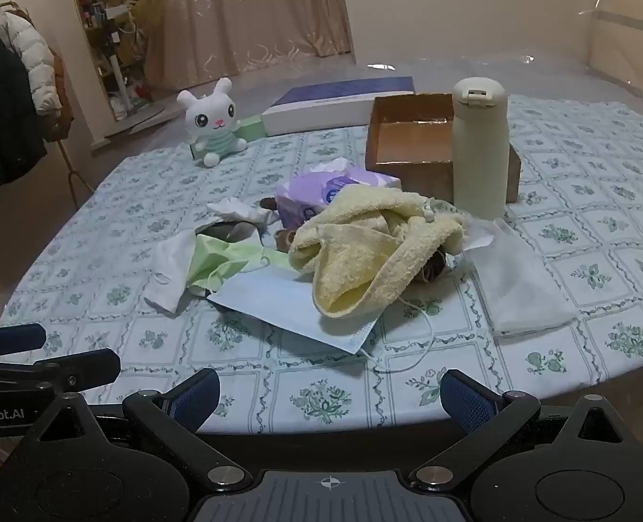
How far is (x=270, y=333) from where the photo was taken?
35.1cm

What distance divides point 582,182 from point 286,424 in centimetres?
54.5

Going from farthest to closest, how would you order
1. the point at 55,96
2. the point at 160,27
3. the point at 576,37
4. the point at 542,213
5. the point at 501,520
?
the point at 160,27, the point at 576,37, the point at 55,96, the point at 542,213, the point at 501,520

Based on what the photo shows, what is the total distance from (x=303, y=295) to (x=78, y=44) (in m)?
2.135

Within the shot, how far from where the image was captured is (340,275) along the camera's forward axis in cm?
30.2

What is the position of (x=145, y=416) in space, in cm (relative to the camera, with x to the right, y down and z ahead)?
(-4.2, 3.6, 7.2)

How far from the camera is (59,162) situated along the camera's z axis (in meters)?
1.415

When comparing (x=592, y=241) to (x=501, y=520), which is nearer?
(x=501, y=520)

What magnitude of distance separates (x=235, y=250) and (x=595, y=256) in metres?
0.438

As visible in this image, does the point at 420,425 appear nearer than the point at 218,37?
Yes

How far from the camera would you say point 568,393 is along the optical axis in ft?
0.758

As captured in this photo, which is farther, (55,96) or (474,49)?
(474,49)

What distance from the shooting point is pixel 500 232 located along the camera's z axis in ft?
1.090

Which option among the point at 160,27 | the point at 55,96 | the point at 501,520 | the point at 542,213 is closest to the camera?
the point at 501,520

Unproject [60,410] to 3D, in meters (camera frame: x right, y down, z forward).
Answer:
(-0.066, 0.036, 0.065)

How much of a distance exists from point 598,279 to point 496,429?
1.170 ft

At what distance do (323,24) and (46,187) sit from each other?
179.4 centimetres

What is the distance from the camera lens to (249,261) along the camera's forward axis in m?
0.428

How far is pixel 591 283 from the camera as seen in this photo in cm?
30.2

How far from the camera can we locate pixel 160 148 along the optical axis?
972 mm

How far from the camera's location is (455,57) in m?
1.329

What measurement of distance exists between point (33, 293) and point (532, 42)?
2025mm

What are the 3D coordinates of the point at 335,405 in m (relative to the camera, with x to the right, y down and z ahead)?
(0.011, 0.119, 0.277)
